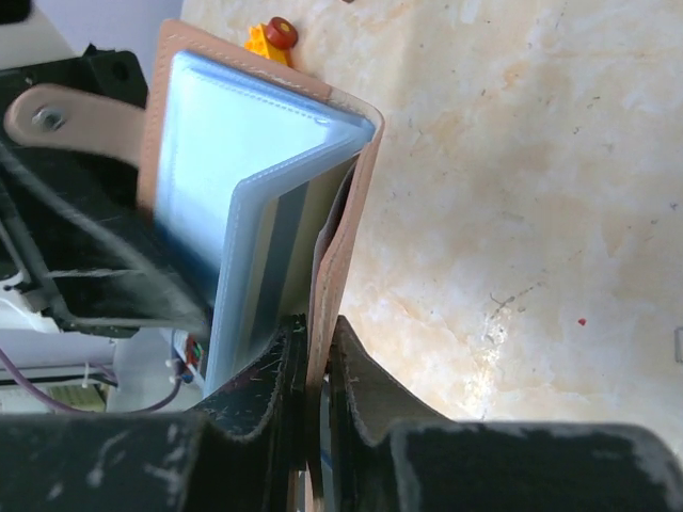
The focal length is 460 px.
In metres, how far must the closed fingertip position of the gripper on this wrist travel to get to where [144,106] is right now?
0.12

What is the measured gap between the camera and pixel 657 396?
186 mm

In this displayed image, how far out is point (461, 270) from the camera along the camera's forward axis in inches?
10.34

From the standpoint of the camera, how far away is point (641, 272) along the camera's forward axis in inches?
7.61

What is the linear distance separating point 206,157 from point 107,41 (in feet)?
2.18

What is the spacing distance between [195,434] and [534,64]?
0.26 m

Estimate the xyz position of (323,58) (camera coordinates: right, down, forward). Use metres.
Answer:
(-0.015, -0.163, 0.380)

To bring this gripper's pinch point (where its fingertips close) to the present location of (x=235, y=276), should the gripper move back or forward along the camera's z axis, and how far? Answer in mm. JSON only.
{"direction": "back", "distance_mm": 18}

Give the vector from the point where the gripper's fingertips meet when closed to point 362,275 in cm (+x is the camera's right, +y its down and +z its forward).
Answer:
(2.2, -0.8, 17.8)

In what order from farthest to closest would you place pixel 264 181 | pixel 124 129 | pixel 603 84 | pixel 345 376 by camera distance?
1. pixel 603 84
2. pixel 124 129
3. pixel 264 181
4. pixel 345 376

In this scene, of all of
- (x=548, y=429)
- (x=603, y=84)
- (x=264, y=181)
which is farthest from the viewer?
(x=603, y=84)

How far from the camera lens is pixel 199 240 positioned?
16.5 centimetres

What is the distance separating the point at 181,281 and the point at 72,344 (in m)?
0.73

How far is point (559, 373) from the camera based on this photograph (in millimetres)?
216

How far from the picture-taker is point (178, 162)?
0.512 ft

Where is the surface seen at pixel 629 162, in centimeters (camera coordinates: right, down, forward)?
(12.3, -4.0, 20.0)

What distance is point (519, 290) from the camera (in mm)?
235

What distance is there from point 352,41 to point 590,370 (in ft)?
0.92

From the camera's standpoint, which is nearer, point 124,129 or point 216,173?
point 216,173

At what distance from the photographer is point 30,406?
761 mm

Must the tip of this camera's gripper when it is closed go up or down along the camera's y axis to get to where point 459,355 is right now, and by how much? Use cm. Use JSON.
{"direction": "down", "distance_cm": 3.4}

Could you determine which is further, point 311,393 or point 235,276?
point 235,276

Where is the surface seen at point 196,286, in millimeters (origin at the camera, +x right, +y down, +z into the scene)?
(-54, 11, 170)

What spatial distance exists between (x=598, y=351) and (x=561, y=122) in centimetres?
10.9

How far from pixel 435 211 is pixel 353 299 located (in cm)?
9.1

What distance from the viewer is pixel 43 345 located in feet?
2.42

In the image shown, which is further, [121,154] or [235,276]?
[121,154]
